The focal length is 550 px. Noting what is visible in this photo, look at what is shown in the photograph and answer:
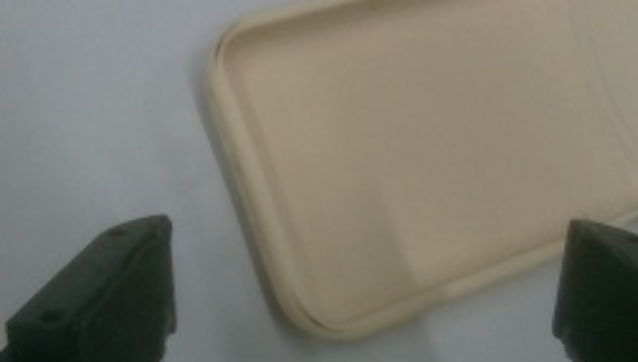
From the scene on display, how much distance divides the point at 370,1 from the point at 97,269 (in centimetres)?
11.4

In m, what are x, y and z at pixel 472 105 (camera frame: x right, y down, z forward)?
(0.043, -0.021, 0.158)

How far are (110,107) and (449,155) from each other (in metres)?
0.09

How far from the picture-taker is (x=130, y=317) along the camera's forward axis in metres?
0.07

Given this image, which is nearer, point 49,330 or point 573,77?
point 49,330

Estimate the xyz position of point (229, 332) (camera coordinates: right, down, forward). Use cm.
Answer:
(-2.2, 3.6, 13.0)

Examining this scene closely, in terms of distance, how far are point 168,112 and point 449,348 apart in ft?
0.31

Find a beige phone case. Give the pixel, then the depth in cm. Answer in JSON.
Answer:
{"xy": [489, 135], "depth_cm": 15.7}

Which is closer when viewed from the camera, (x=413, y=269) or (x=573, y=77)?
(x=413, y=269)

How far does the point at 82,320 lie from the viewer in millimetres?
62

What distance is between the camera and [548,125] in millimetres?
162

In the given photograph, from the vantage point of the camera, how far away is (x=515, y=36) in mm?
166

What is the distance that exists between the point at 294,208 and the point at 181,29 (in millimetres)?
55

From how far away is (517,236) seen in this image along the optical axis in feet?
0.50

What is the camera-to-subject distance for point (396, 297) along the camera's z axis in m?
0.14

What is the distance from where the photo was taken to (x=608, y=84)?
17.0 cm

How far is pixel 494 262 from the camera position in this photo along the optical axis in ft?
0.49

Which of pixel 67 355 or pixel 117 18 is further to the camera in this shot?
pixel 117 18
